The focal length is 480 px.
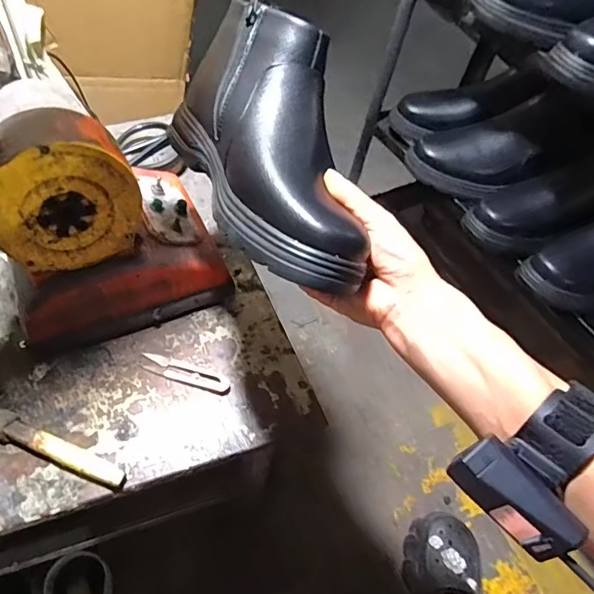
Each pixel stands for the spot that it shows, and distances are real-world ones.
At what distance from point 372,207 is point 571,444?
194 millimetres

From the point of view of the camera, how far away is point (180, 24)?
741mm

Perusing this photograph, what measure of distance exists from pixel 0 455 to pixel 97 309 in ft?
0.554

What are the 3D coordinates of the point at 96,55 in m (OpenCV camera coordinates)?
(-0.320, -0.381, 0.746)

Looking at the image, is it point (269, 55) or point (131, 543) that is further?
point (131, 543)

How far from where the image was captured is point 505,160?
757 mm

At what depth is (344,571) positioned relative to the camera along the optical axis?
75.8cm

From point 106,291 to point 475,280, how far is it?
3.015ft

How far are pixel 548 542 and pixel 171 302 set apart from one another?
394 millimetres

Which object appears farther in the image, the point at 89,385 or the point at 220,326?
the point at 220,326

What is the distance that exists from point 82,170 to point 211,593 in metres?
0.647

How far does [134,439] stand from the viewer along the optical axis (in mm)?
446

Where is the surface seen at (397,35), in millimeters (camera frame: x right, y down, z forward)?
(140, -381, 759)

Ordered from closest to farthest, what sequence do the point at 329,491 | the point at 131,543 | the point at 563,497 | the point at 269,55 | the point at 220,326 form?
the point at 563,497, the point at 269,55, the point at 220,326, the point at 131,543, the point at 329,491

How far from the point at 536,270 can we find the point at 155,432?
0.509 meters

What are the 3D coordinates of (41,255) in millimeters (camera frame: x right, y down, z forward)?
(-233, -38, 410)

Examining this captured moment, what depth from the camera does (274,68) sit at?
36.7 centimetres

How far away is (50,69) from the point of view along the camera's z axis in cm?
62.1

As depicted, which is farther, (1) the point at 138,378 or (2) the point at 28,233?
(1) the point at 138,378

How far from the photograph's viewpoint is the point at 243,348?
52.7 centimetres

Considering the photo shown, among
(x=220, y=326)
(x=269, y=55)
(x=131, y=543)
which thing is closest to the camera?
(x=269, y=55)

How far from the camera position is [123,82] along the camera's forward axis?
787 millimetres

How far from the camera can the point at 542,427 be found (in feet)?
0.994
